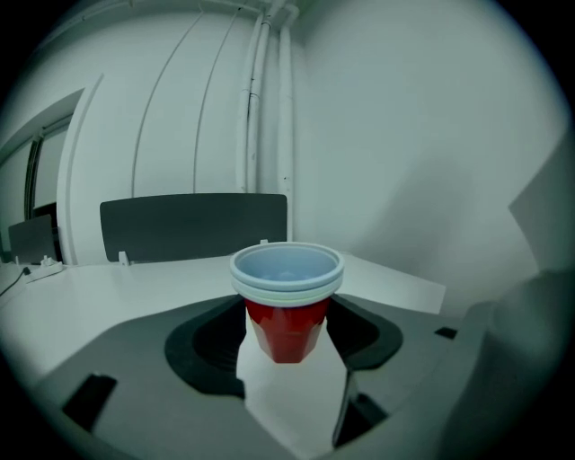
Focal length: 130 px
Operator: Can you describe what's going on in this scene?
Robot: A gripper is holding stacked cups above a white table in a pale room. Behind the table there is a dark divider panel, with white pipes running up the wall. A window is partly visible on the left.
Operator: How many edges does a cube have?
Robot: A cube has 12 edges.
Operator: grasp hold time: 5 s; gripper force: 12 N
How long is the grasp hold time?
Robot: 5 s
Operator: how much further is the spot at column 301, row 110 than the spot at column 206, row 180 from the cam
Measure in cm. Digits only.
Robot: 17.2
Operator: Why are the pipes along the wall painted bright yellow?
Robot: They aren't yellow; they're white.
Operator: Would you say the dark divider panel at column 194, row 225 is behind the spot at column 269, row 226, depth-wise, from the camera's view?
Robot: no
Operator: how far between the spot at column 406, row 158 and the dark divider panel at column 194, row 225
Measure in cm. Digits only.
Robot: 81.8
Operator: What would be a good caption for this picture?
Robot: A gripper holds a small stack of cups over a white table.
